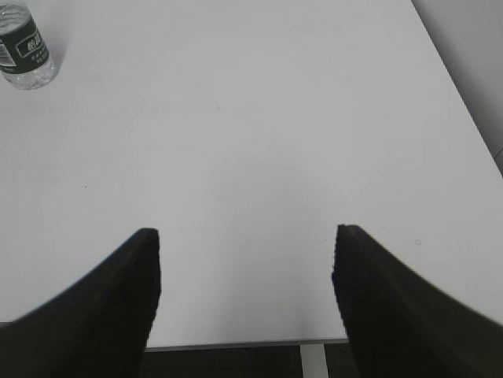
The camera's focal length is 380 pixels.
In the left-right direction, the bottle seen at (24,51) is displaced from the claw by 24 centimetres left.
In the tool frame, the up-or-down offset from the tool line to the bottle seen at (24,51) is 2 centimetres up.
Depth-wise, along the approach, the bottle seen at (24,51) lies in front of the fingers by 36 centimetres.
